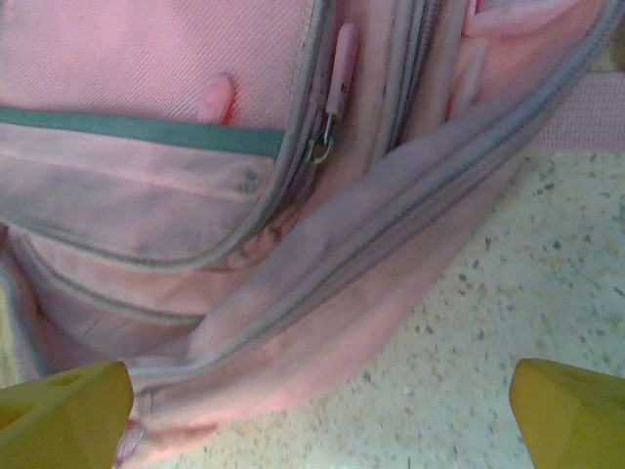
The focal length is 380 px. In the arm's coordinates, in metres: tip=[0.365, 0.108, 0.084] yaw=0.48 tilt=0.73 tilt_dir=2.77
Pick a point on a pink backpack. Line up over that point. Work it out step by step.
Pink backpack: at (241, 181)
Going straight down, the gripper lands at: (408, 332)
Gap right in the picture ≈ -0.038 m
Gap up in the picture ≈ 0.056 m
Picture right, in the arm's axes = (cos(yaw), sin(yaw)) = (cos(0.48), sin(0.48)) = (0.887, 0.462)
Picture up, in the arm's axes = (-sin(yaw), cos(yaw)) = (-0.462, 0.887)
Move = gap right × picture right + gap up × picture up = -0.038 × (0.887, 0.462) + 0.056 × (-0.462, 0.887) = (-0.060, 0.032) m
Goal = tip + move = (0.365, 0.108) + (-0.060, 0.032) = (0.305, 0.140) m
Distance to move = √((-0.060)² + 0.032²) = 0.068 m
Lined up to begin with (within 0.02 m)? 0.068 ≥ 0.02, so no
